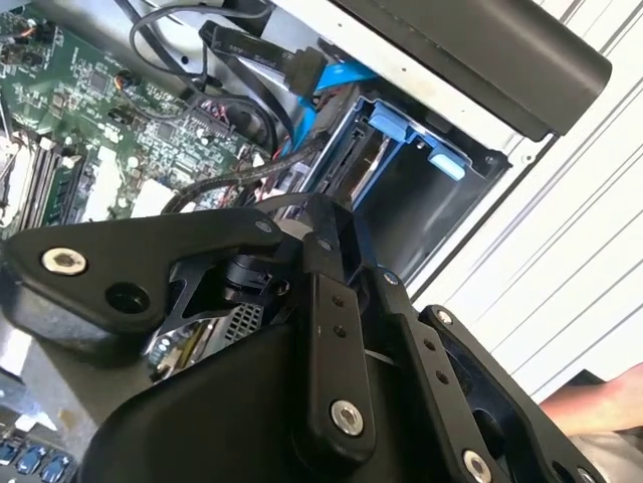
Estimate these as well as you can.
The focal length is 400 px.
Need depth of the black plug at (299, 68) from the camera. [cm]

Approx. 11.8 cm.

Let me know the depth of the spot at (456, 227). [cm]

Approx. 17.8 cm.

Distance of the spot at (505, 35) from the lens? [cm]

Approx. 13.9 cm.

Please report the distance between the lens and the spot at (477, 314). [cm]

Approx. 39.0 cm.

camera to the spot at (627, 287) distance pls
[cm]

Approx. 36.2 cm.

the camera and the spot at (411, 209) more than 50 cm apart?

No.

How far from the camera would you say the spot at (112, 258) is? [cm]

Approx. 7.5 cm.

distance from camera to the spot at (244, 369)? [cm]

Approx. 7.4 cm.

